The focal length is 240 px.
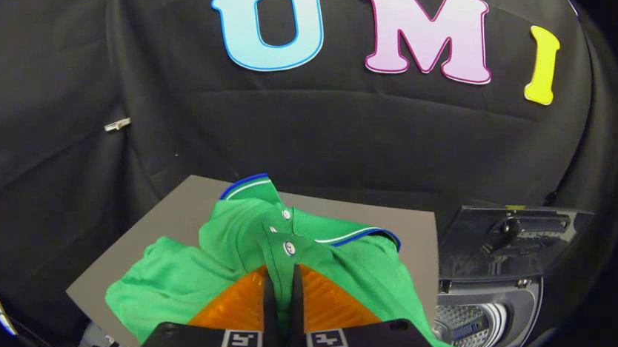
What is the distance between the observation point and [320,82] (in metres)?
0.657

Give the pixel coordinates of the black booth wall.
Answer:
(28, 135)

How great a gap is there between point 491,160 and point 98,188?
5.285ft

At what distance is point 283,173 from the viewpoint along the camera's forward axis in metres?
0.872

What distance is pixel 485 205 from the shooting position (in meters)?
0.728

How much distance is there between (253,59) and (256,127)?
0.868 ft

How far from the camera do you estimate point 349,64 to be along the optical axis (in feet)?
1.985

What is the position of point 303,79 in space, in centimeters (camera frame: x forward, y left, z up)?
(66.4, 1.2, 31.6)

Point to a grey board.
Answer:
(177, 209)

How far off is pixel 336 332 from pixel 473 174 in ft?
2.737

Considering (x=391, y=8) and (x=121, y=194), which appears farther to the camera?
(x=121, y=194)

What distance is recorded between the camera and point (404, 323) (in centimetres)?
7.0

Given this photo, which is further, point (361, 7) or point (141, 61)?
point (141, 61)

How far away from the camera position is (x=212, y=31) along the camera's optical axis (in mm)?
618

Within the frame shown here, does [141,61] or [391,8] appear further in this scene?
[141,61]

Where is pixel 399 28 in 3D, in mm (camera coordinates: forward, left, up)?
(499, -249, 432)

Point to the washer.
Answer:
(494, 329)

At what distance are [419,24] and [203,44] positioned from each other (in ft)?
2.220

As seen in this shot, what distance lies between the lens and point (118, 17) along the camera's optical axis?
0.583m

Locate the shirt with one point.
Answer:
[258,246]

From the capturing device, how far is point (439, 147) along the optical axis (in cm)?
68.0
